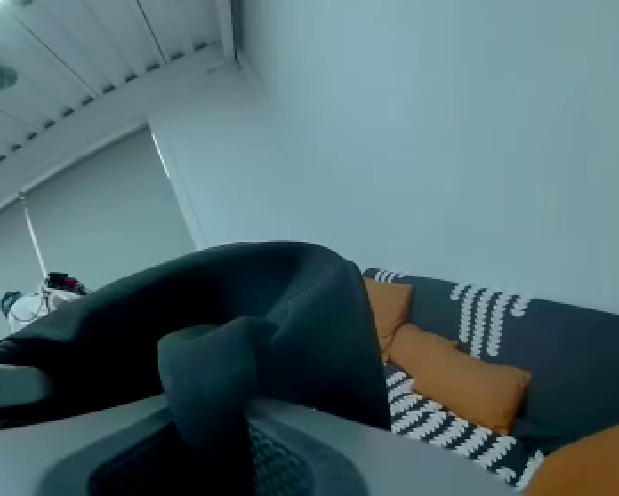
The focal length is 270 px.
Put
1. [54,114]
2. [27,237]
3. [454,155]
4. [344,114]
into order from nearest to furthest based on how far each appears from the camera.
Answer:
1. [454,155]
2. [344,114]
3. [54,114]
4. [27,237]

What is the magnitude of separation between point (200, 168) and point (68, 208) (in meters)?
1.442

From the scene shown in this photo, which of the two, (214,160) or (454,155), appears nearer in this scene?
(454,155)

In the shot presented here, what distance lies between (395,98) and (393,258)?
710 millimetres

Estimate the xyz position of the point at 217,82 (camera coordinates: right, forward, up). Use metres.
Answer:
(-0.701, 2.056, 1.458)

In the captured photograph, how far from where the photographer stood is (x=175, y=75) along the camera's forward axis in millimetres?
1929

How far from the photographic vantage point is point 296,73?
1.464m

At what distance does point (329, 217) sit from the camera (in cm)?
189.0

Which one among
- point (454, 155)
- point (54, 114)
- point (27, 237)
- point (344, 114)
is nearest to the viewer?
point (454, 155)

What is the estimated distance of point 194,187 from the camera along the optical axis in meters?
2.027

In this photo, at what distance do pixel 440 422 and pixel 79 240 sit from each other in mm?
2889

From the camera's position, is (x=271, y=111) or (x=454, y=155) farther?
(x=271, y=111)

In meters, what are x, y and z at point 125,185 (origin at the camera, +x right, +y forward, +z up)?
(-1.635, 2.038, 0.611)

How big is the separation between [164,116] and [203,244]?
117.9 centimetres

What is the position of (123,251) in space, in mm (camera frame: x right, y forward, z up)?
(-1664, 2045, -17)

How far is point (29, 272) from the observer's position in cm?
177.9

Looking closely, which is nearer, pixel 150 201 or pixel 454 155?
pixel 454 155

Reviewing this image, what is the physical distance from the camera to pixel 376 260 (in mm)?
1521

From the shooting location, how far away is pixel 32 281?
1.792 meters

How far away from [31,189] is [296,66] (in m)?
2.789

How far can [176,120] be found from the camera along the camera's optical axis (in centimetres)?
197.6

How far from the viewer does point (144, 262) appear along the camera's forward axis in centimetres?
209.2

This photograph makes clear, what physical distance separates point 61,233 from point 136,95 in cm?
155.5
